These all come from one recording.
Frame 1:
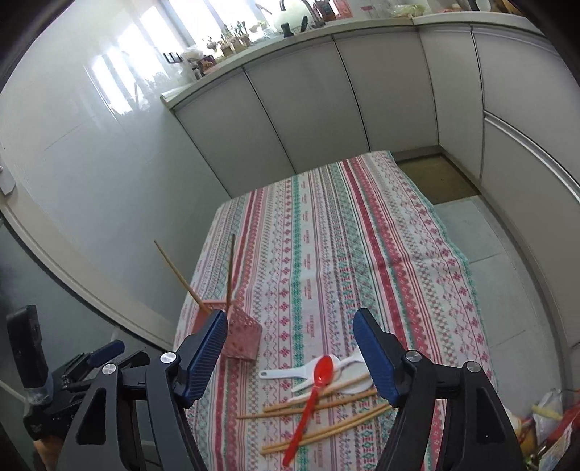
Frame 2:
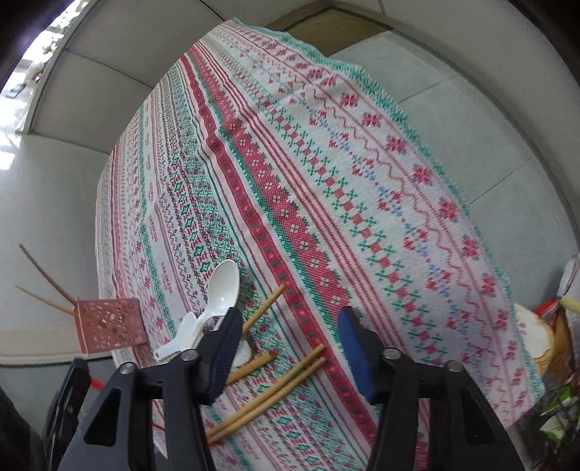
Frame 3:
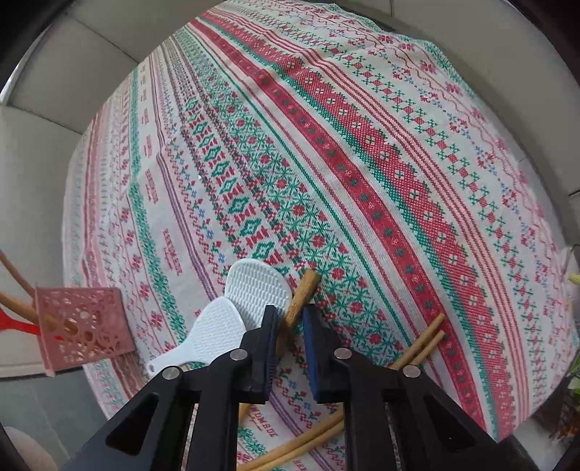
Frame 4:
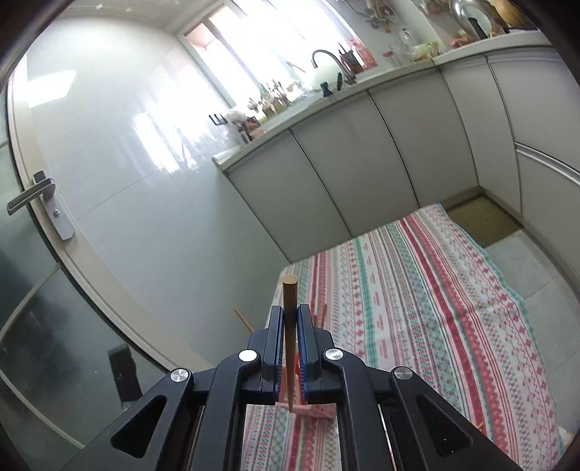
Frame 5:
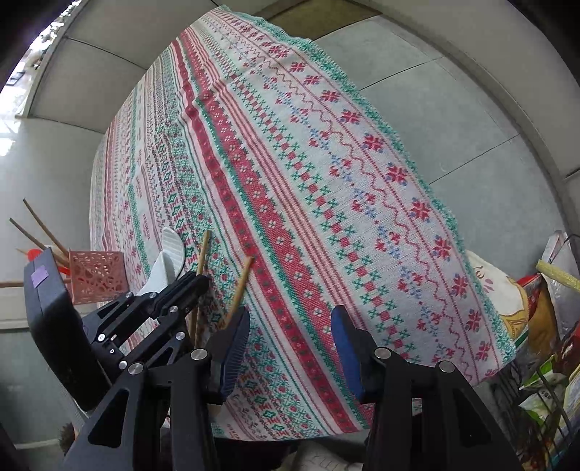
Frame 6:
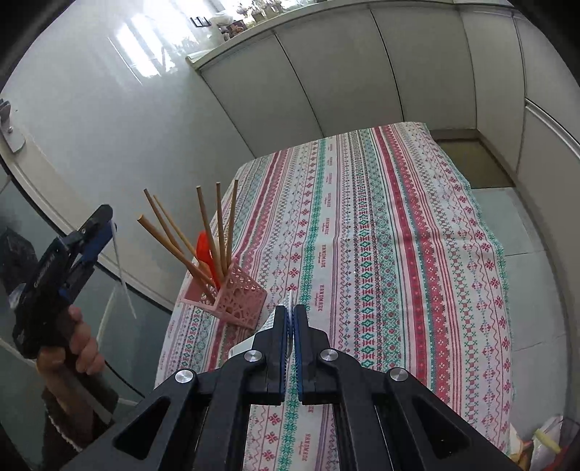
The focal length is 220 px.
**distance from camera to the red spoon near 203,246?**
24.1 centimetres

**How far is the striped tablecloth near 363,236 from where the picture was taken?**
34.6 centimetres

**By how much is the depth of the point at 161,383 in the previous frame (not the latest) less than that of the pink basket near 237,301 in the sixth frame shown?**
23.9 centimetres

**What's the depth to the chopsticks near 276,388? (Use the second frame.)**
16.5 centimetres

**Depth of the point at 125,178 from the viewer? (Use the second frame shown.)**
34.5 centimetres

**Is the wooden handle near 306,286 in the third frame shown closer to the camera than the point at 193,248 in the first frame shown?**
yes

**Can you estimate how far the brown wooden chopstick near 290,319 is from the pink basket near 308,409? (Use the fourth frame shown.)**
25.7 centimetres

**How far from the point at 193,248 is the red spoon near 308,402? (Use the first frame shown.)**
76.8 centimetres

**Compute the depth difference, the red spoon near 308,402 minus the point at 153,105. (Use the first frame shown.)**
-42.2 centimetres

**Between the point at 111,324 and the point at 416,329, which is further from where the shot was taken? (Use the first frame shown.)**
the point at 111,324

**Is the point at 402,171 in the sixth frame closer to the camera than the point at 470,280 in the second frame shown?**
no

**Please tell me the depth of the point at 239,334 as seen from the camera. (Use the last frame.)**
34.2 centimetres

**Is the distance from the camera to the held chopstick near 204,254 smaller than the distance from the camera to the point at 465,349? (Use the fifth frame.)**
no

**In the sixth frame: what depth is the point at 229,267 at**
28.5 centimetres

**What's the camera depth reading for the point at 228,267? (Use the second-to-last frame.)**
19.3 centimetres

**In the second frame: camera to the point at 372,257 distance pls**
14.1 centimetres

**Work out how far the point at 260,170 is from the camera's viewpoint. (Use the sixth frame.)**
62.6 centimetres

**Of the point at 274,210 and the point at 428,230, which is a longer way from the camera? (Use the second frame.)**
the point at 274,210

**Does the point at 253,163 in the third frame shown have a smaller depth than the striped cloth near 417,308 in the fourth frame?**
yes

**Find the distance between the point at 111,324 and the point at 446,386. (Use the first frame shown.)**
56.2 centimetres

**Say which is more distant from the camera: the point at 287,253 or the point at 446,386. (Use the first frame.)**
the point at 287,253

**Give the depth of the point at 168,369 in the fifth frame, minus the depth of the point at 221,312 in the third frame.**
-6.9 centimetres

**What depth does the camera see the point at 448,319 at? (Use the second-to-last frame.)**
11.9 centimetres

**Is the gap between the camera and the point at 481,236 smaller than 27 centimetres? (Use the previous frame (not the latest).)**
no

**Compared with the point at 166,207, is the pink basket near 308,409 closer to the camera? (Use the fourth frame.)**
yes

